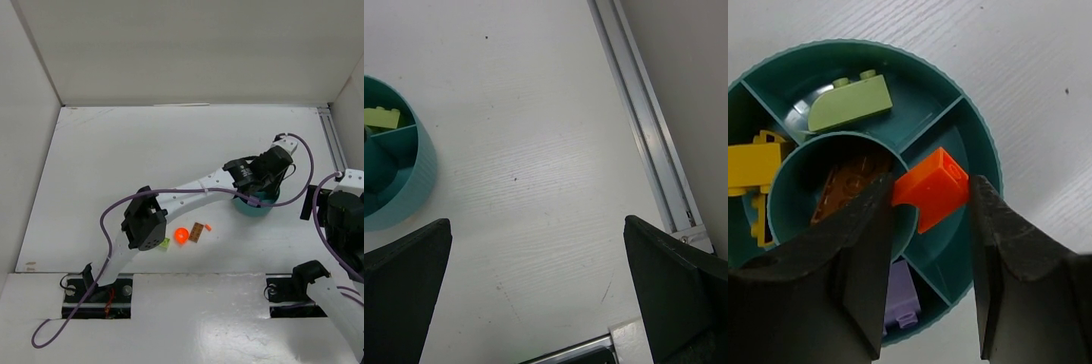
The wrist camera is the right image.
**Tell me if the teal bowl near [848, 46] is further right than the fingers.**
nope

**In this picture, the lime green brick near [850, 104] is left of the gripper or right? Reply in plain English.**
With the gripper as reference, the lime green brick near [850, 104] sits to the left.

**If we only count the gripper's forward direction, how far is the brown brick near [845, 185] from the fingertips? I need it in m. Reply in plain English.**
In the gripper's forward direction, the gap from the tips to the brown brick near [845, 185] measures 0.042 m.

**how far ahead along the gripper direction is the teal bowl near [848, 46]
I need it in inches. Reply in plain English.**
In the pointing direction, the distance still to close between the jaws and the teal bowl near [848, 46] is 3.1 in.

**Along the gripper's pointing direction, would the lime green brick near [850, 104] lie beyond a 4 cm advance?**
yep

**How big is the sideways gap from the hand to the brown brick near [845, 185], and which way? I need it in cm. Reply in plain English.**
Taken left-right from the claw, the brown brick near [845, 185] is located 5.0 cm left.

